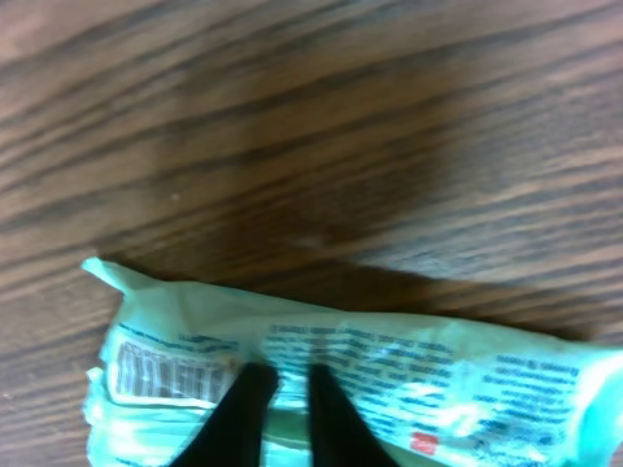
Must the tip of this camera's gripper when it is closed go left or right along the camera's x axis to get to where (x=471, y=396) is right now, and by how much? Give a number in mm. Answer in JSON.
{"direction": "right", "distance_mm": 43}

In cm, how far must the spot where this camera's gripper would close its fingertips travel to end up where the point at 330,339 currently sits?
1.4

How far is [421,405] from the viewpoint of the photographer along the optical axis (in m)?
0.102

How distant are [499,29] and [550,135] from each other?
24 millimetres

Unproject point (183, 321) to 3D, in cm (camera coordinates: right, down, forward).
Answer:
(-3.1, 2.1, 10.1)

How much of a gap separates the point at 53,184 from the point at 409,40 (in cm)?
8.4

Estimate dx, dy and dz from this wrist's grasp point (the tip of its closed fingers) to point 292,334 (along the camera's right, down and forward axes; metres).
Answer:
(0.001, -0.011, 0.005)

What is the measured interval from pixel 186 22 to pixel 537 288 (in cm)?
9.6

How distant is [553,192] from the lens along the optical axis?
0.299 ft

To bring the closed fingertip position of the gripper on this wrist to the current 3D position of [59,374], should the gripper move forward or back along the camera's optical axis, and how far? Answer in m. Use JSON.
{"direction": "forward", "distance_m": 0.022}

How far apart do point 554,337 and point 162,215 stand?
0.098 m

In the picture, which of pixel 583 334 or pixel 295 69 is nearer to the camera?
pixel 295 69

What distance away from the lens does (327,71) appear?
0.273ft

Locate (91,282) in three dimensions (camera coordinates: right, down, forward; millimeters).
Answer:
(-56, 12, 104)

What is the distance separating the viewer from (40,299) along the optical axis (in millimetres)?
107

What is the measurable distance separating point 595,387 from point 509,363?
0.072 ft

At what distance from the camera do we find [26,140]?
0.090m

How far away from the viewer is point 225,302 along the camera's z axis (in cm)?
10.2

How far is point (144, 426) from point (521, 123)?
11.3cm

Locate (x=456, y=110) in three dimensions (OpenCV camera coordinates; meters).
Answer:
(0.029, -0.025, 0.085)

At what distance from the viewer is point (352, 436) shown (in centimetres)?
6.2

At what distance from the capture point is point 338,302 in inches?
4.08

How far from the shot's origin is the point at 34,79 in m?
0.086
